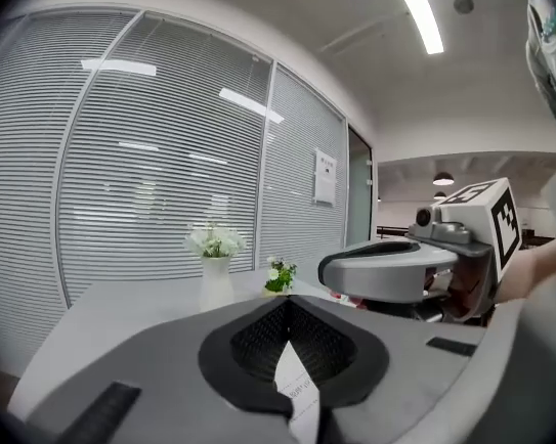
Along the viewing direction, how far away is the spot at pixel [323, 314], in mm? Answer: About 76 millimeters.
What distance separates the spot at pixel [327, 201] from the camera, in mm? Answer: About 1433 millimeters.
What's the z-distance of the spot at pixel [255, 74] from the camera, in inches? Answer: About 34.9 inches.
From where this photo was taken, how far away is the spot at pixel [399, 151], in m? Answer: About 1.966 meters.
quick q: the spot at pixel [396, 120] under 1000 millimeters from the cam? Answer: No.
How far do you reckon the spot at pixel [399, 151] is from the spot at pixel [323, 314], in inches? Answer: About 117.4 inches.
